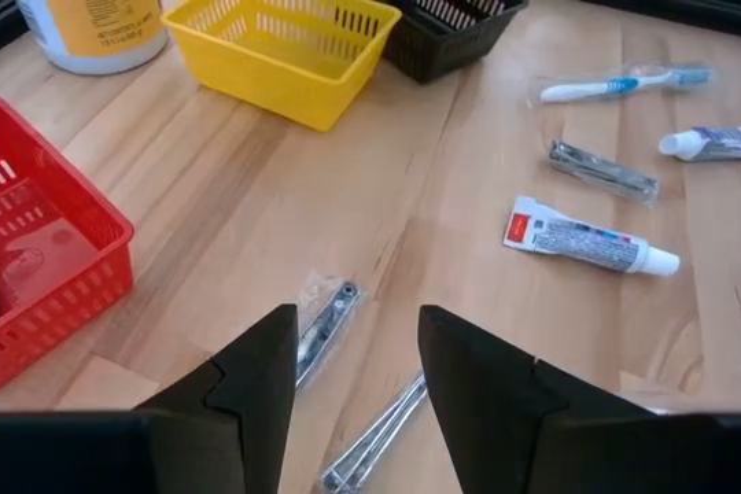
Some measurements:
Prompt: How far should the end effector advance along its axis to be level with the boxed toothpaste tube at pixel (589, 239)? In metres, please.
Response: The boxed toothpaste tube at pixel (589, 239) is 0.165 m ahead.

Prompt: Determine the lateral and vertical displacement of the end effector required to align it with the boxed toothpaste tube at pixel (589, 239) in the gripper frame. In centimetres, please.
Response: The in-plane displacement from the gripper axis to the boxed toothpaste tube at pixel (589, 239) amounts to 15.7 cm to the right and 3.2 cm down.

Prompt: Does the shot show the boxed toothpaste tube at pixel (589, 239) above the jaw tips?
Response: Yes.

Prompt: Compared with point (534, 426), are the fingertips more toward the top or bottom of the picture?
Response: The fingertips are closer to the top edge than point (534, 426).

